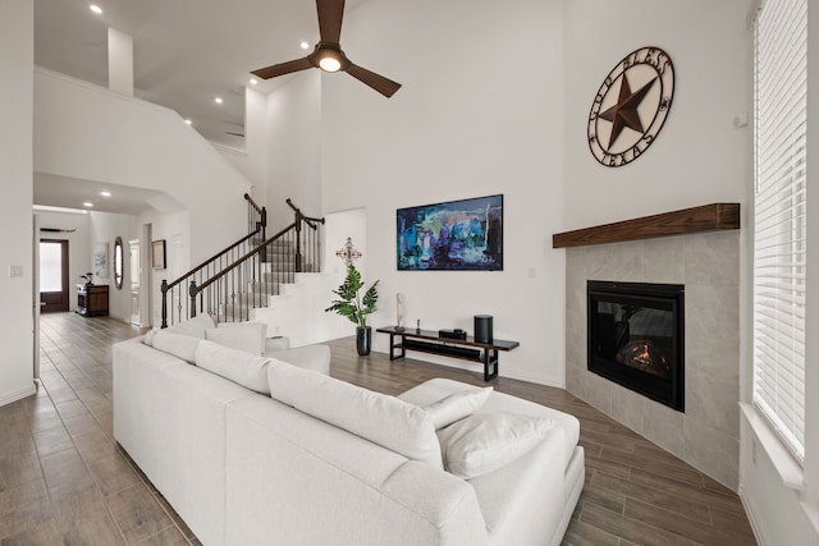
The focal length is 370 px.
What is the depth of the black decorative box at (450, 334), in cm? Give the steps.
Edges: (437, 331), (466, 335)
Actual size: about 35.8 cm
Apparent size = sqrt((466 - 437)^2 + (335 - 331)^2) = 29 px
Distance = focal length * actual size / apparent size = 370 * 35.8 / 29 = 456.8 cm
